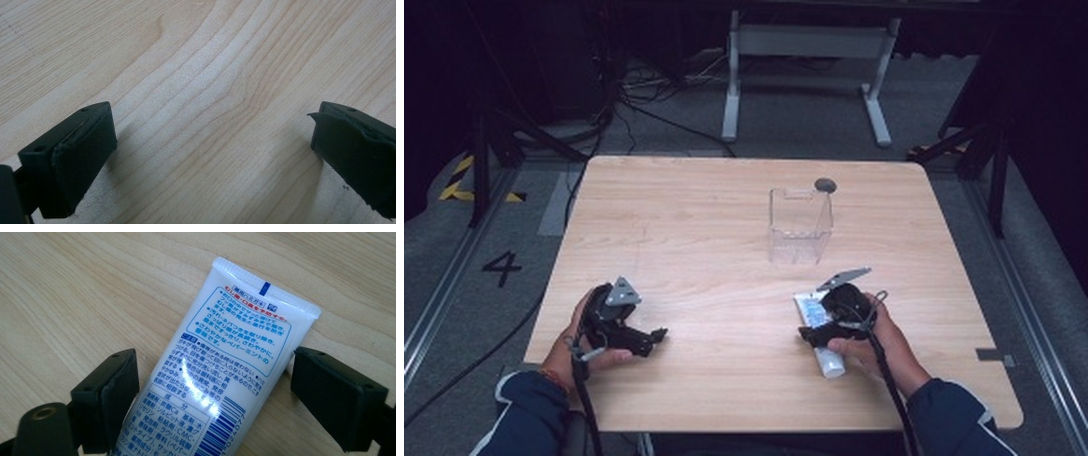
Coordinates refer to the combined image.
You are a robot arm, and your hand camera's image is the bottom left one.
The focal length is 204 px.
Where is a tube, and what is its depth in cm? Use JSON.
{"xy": [234, 334], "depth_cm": 10.1}
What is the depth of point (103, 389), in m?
0.060
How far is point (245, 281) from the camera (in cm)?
10.8
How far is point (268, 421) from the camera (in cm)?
9.9
